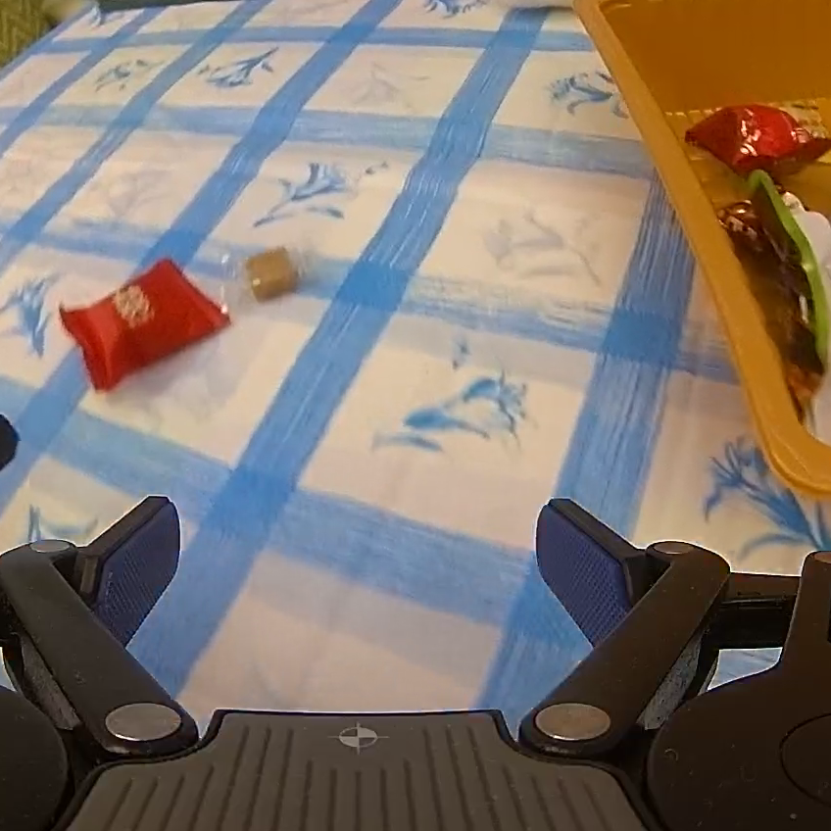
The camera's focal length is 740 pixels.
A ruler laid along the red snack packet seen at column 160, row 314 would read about 2.3 inches.
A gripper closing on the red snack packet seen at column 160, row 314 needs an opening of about 1.4 inches.
